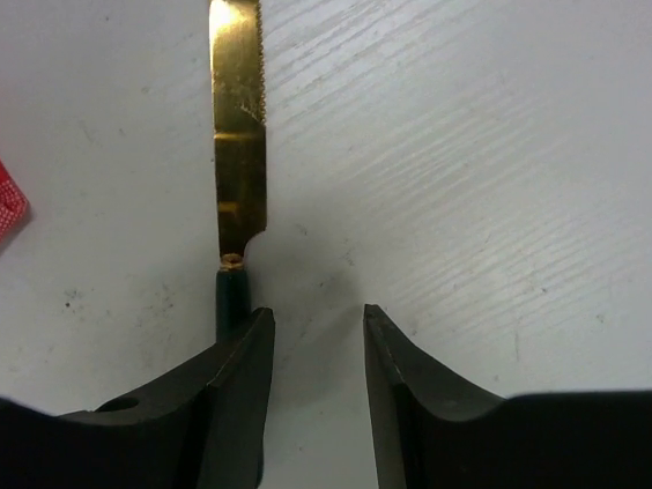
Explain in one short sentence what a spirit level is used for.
It shows whether a surface is perfectly horizontal or vertical.

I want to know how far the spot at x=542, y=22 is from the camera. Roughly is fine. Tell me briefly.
About 6 in.

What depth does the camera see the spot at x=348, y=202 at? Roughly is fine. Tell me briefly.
That's 6 in.

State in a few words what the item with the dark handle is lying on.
On a whitish surface

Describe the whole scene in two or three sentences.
A knife with a gold-coloured serrated blade and a dark green handle lies on a pale, slightly marked surface. Part of a red patterned item shows at the left edge. Two black gripper fingers reach in from the bottom, with one overlapping the handle.

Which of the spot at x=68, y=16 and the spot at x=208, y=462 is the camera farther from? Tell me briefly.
The farther one is the spot at x=68, y=16.

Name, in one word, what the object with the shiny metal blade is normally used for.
Cutting

